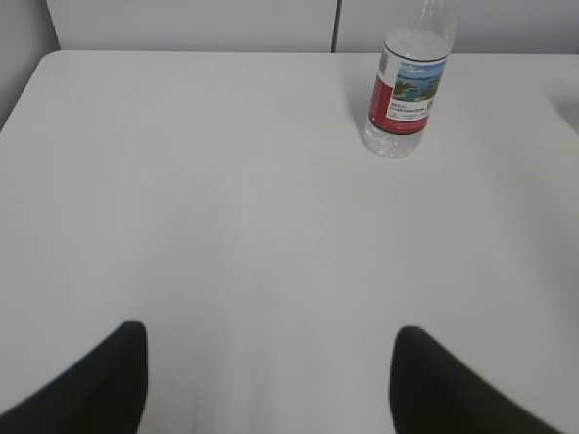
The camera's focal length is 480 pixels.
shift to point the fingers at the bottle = 14.0 cm to the right, 6.3 cm up
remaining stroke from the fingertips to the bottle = 39.9 cm
